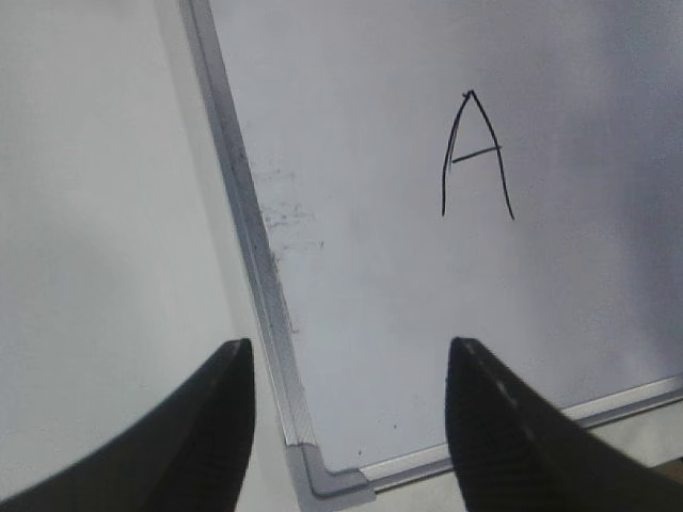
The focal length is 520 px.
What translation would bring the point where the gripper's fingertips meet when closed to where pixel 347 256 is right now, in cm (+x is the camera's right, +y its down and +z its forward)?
(0.1, -2.4, 21.2)

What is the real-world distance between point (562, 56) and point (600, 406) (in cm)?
23.8

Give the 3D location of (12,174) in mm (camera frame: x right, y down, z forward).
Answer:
(-190, -37, 306)

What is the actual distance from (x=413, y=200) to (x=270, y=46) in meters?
0.131

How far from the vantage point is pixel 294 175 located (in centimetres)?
32.7

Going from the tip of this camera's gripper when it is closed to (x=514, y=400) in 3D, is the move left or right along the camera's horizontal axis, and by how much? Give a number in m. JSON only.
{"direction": "right", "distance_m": 0.026}

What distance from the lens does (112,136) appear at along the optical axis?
315 mm

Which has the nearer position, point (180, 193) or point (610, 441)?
point (180, 193)

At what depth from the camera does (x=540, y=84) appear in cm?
35.3

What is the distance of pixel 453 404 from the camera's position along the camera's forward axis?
0.371 ft

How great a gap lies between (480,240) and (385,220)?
0.065 metres

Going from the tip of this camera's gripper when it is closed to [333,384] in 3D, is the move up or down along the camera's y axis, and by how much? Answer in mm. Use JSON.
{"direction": "down", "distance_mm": 57}

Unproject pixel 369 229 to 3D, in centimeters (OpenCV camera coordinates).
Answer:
(1.8, -0.6, 33.5)

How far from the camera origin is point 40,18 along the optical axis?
30.9 cm

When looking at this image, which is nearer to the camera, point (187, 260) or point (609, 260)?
point (187, 260)

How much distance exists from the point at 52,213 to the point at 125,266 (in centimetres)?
5.0

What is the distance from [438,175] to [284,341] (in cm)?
14.5

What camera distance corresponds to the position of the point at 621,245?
1.186ft

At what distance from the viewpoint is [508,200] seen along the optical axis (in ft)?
1.145

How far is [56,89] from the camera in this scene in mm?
310

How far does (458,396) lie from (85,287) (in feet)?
0.879

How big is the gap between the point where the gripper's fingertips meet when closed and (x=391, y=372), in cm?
22.4

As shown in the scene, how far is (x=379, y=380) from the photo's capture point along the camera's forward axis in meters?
0.335

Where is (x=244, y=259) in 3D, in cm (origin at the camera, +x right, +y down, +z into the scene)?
(-6.0, 1.3, 32.5)

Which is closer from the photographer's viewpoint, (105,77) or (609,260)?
(105,77)
